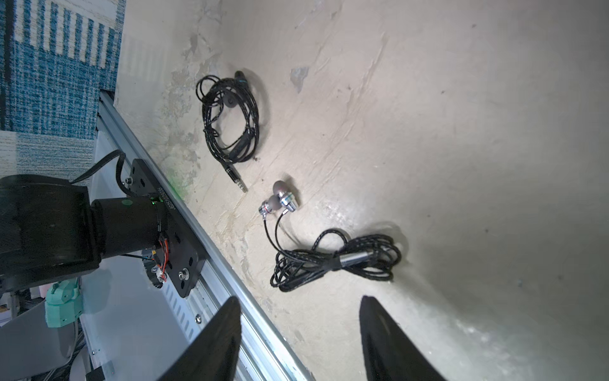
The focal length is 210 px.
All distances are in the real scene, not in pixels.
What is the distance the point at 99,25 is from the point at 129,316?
1.583ft

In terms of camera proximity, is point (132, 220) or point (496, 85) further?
point (132, 220)

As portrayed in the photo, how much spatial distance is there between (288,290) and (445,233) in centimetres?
10.9

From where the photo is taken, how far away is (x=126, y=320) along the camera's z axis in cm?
38.8

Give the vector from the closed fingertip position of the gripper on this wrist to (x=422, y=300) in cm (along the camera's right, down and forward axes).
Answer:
(6.8, 0.8, 2.6)

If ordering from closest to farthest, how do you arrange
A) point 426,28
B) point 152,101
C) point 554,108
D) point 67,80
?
point 554,108 < point 426,28 < point 152,101 < point 67,80

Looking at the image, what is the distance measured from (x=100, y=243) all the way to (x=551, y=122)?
0.329 meters

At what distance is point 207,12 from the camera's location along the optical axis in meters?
0.220

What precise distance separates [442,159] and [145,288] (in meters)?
0.420

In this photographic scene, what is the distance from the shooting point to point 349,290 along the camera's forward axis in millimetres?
146

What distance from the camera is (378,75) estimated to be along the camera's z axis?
0.422 feet

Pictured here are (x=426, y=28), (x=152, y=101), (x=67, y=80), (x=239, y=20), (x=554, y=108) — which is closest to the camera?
(x=554, y=108)

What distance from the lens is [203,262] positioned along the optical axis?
239 millimetres

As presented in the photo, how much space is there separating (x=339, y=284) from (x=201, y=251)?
0.160 meters

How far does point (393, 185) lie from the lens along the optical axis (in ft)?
0.417

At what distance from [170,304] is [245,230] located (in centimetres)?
18.1

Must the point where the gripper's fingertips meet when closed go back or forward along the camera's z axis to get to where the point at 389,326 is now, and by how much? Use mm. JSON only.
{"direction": "back", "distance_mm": 21}

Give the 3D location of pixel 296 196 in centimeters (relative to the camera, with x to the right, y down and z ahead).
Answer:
(-0.4, 0.6, 16.8)

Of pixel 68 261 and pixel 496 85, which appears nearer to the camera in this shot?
pixel 496 85

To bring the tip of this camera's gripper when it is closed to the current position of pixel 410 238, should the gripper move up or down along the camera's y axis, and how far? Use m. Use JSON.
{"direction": "up", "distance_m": 0.024}

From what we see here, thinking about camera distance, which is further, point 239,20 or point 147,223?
point 147,223

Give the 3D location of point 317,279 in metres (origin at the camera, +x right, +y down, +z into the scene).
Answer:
(0.012, 0.064, 0.161)

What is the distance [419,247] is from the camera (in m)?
0.121

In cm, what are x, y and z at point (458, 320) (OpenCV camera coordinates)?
(8.3, 6.4, 11.2)

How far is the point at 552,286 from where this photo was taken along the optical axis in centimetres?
9.2

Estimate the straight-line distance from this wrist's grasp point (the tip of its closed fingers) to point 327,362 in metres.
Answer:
0.096

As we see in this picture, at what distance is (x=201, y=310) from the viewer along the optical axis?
0.243 metres
